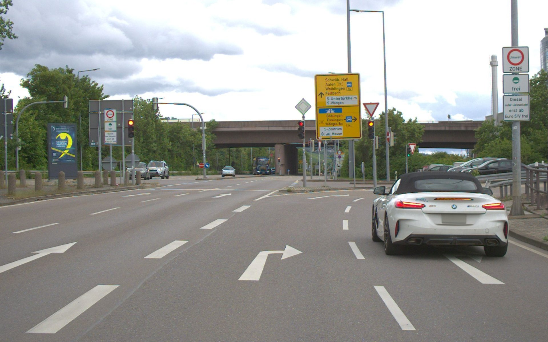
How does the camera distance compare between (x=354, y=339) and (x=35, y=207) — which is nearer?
(x=354, y=339)

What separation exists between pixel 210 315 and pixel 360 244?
8024 millimetres

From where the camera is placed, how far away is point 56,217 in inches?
931

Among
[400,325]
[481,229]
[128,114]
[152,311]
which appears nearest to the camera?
[400,325]

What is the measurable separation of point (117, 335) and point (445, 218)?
22.9ft

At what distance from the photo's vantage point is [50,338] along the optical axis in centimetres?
807

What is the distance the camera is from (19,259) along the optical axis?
14.2 metres

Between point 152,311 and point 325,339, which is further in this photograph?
point 152,311

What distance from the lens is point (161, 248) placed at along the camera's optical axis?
15.8 m

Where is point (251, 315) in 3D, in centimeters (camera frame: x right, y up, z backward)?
(-20, -141, -938)

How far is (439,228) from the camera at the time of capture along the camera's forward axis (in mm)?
14085

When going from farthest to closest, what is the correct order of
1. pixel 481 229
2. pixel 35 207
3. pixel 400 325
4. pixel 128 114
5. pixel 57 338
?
pixel 128 114
pixel 35 207
pixel 481 229
pixel 400 325
pixel 57 338

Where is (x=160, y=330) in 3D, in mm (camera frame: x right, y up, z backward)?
(-985, -1427, -8596)

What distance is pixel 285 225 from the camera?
858 inches

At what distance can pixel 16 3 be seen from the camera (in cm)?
6825

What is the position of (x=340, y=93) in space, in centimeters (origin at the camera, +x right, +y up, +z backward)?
(341, 367, -4845)

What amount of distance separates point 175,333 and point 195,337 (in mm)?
259

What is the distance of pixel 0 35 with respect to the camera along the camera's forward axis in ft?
223

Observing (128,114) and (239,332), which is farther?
(128,114)

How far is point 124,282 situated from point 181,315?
230 cm

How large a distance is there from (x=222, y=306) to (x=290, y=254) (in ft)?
18.1

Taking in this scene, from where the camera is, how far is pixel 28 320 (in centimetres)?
895

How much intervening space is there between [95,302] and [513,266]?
6700mm
